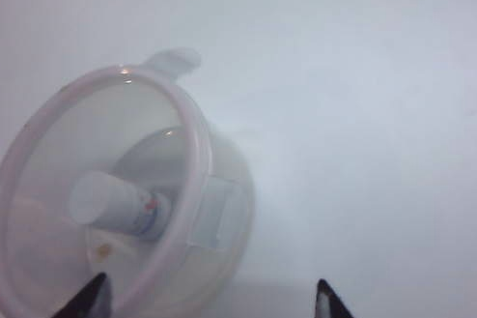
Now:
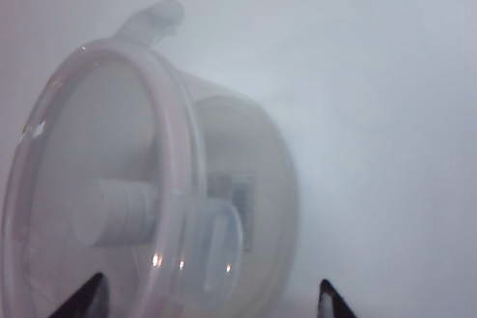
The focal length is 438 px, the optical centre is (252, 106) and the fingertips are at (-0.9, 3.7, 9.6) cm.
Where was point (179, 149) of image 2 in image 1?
[201, 144]
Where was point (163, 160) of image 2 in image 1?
[189, 150]
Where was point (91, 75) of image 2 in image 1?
[103, 91]
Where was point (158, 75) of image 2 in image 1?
[186, 98]
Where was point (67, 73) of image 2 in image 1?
[79, 86]
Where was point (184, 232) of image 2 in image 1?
[203, 198]
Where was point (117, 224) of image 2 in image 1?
[113, 206]
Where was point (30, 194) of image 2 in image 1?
[17, 180]
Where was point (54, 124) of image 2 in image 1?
[51, 126]
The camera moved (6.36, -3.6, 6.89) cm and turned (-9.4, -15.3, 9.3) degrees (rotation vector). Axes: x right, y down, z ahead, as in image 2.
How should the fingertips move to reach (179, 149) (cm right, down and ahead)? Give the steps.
Same point in image 1: (201, 144)
Lens distortion: small
Corrected for the turn = (201, 144) rotated by (9.4, 15.3, -9.3) degrees = (319, 70)
Parallax in x = 319 - 179 = 140 px
Pixels from centre = 319 - 252 = 67 px
Depth = (focal length · move right - pixels from centre · move ahead) / parallax = (438 · 6.36 - 67 · 6.89) / 140 = (2785.68 - 461.63) / 140 = 2324.05 / 140 = 16.6 cm
Right of the camera = (x - centre x) · depth / focal length = (179 - 252) · 16.6 / 438 = -2.8 cm
Down from the camera = (y - centre y) · depth / focal length = (149 - 106) · 16.6 / 438 = 1.6 cm
From the fingertips = (right, down, depth) - fingertips = (-2.8, 1.6, 16.6) - (-0.9, 3.7, 9.6) = (-1.9, -2.1, 7.0) cm
Between the fingers? no
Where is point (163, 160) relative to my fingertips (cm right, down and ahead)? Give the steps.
Same point in image 1: (189, 150)
Lens distortion: small
Corrected for the turn = (189, 150) rotated by (9.4, 15.3, -9.3) degrees = (308, 78)
Parallax in x = 308 - 163 = 145 px
Pixels from centre = 308 - 252 = 56 px
Depth = (focal length · move right - pixels from centre · move ahead) / parallax = (438 · 6.36 - 56 · 6.89) / 145 = (2785.68 - 385.84) / 145 = 2399.84 / 145 = 16.6 cm
Right of the camera = (x - centre x) · depth / focal length = (163 - 252) · 16.6 / 438 = -3.4 cm
Down from the camera = (y - centre y) · depth / focal length = (160 - 106) · 16.6 / 438 = 2.0 cm
From the fingertips = (right, down, depth) - fingertips = (-3.4, 2.0, 16.6) - (-0.9, 3.7, 9.6) = (-2.5, -1.7, 7.0) cm
Between the fingers? no
